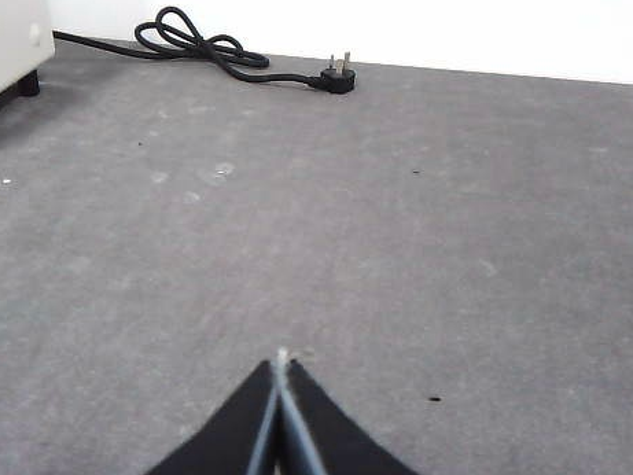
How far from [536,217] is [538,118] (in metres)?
0.202

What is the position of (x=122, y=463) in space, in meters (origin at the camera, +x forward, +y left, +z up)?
(0.243, 0.078, -0.091)

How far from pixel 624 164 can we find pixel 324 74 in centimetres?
29.2

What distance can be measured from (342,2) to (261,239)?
40.8cm

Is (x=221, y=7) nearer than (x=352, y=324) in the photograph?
No

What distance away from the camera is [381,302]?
1.144ft

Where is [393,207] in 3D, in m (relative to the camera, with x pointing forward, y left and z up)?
(0.443, -0.054, 0.021)

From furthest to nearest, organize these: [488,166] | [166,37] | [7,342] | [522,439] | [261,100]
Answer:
[166,37]
[261,100]
[488,166]
[7,342]
[522,439]

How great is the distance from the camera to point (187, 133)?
0.524 metres

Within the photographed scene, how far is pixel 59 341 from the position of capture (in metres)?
0.298

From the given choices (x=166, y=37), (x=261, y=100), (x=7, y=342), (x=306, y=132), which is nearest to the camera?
(x=7, y=342)

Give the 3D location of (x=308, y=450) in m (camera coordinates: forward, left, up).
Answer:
(0.090, 0.001, -0.031)

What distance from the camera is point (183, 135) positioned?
1.707ft

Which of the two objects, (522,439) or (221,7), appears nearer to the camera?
(522,439)

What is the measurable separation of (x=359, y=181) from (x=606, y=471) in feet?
0.877

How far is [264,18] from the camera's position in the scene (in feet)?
2.342

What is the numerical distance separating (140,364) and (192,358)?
2.5 cm

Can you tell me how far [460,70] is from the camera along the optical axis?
0.729 m

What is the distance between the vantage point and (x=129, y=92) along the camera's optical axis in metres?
0.595

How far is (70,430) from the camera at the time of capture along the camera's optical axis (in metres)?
0.254

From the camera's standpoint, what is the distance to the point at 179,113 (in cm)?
56.1

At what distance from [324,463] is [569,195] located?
439mm
